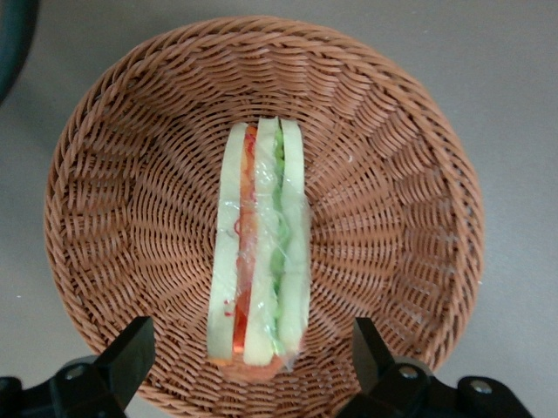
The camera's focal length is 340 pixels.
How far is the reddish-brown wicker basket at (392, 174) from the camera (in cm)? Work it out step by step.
Real size ≈ 28.8 cm
Edge pixels: (44, 217), (483, 217)
Size in pixels = 483 - 44 = 439 px
Distance from the camera = focal length · real size / size in pixels = 340 · 28.8 / 439 = 22.3 cm
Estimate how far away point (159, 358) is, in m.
0.27
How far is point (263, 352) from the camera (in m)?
0.17
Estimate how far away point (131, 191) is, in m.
0.27
